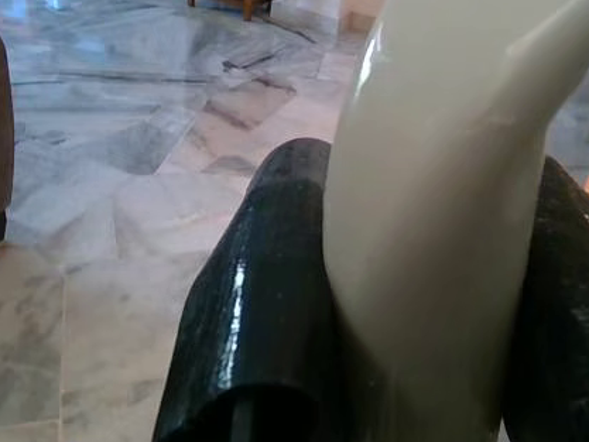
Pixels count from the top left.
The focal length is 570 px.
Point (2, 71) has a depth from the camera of 950mm.
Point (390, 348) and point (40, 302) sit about 1113mm from each other.
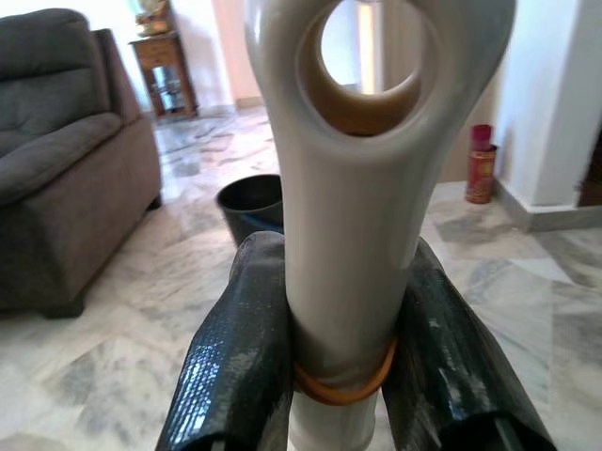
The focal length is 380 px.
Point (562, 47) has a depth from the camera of 1068mm.
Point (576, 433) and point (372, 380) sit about 1030mm from each other.
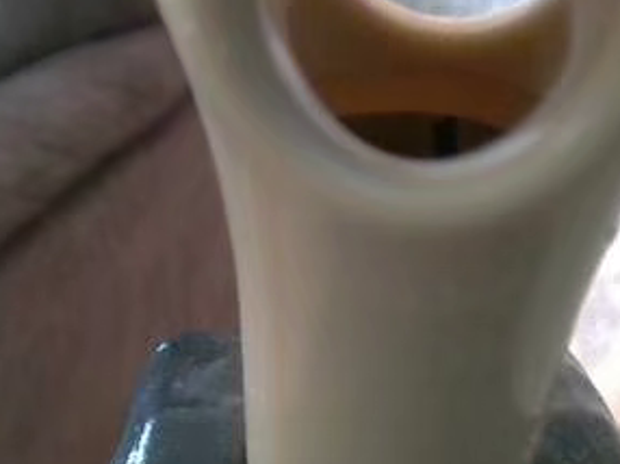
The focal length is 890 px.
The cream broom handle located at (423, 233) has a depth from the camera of 52mm.
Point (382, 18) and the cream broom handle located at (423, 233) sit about 20mm from each other.
